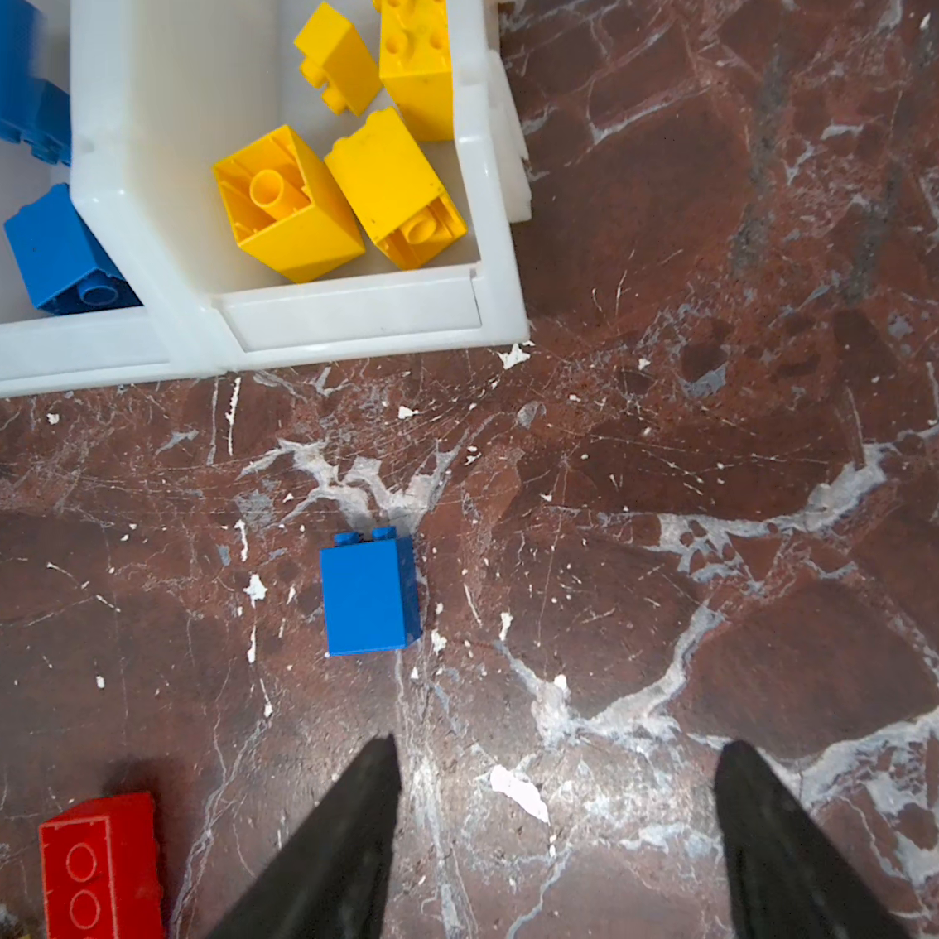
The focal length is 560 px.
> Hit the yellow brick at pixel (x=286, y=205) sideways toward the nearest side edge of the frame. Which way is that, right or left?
left
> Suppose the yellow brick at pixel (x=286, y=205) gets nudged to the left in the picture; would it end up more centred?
no
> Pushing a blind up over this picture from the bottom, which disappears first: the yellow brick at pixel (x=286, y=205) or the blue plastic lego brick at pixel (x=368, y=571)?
the blue plastic lego brick
